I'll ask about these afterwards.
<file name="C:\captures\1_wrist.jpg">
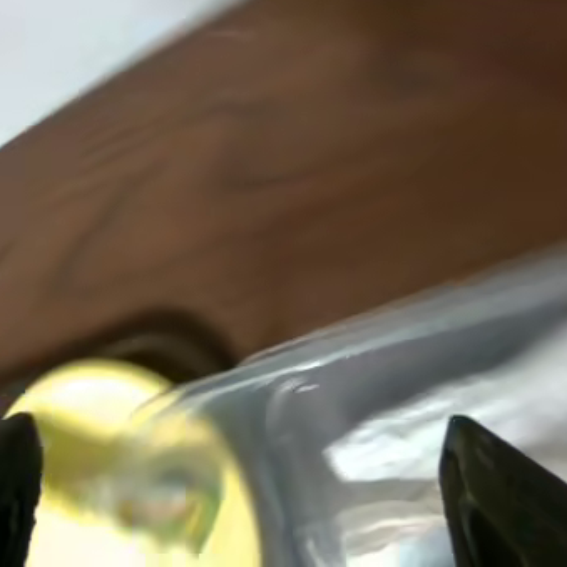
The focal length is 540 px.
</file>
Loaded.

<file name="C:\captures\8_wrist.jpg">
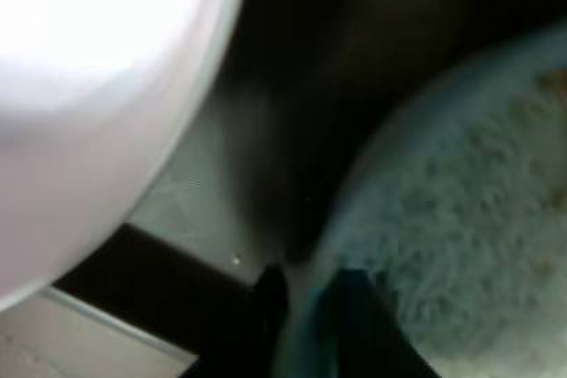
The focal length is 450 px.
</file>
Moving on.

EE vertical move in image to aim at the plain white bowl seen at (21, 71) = Up
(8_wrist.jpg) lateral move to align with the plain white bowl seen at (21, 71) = Left by 2.2in
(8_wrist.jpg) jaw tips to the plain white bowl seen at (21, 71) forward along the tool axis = 0.5in
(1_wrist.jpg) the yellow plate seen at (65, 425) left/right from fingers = Left by 4.1in
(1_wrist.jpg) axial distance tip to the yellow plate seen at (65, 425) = 7.4in
